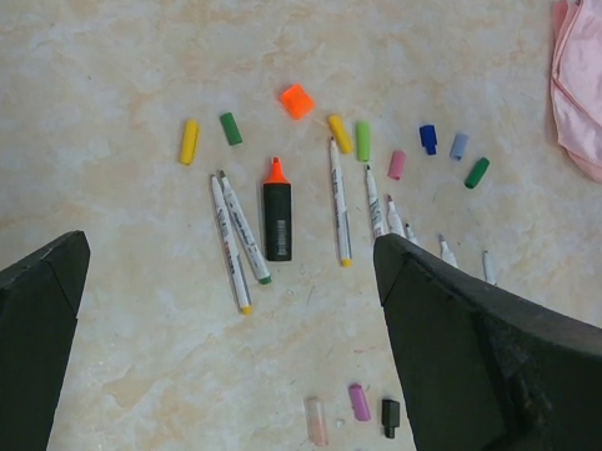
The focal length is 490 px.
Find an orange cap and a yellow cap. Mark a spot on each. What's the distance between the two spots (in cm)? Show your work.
Orange cap: at (296, 101), depth ~ 49.4 cm
Yellow cap: at (341, 134), depth ~ 50.6 cm
Offset in the image plane ~ 5.8 cm
Depth offset = 50.6 - 49.4 = 1.2 cm
Straight-line distance = sqrt(offset in the image plane**2 + depth offset**2) = sqrt(5.8**2 + 1.2**2) = 5.9 cm
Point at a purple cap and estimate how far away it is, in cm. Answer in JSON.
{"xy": [361, 407], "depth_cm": 45.4}
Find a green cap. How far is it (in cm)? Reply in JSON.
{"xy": [227, 120], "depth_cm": 46.8}
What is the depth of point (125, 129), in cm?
44.1
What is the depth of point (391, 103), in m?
0.545
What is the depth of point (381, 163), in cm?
52.5
